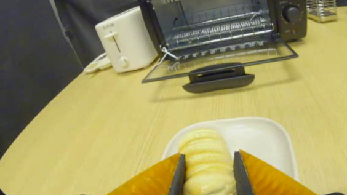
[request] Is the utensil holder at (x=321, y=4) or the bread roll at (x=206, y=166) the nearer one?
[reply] the bread roll
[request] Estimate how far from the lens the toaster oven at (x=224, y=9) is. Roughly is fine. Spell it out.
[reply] fifty-two centimetres
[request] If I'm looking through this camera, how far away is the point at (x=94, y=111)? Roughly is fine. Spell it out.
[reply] forty-one centimetres
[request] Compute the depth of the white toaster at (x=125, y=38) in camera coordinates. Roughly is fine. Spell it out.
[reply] forty-six centimetres
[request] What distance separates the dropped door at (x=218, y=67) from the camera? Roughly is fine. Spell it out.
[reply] twenty-nine centimetres
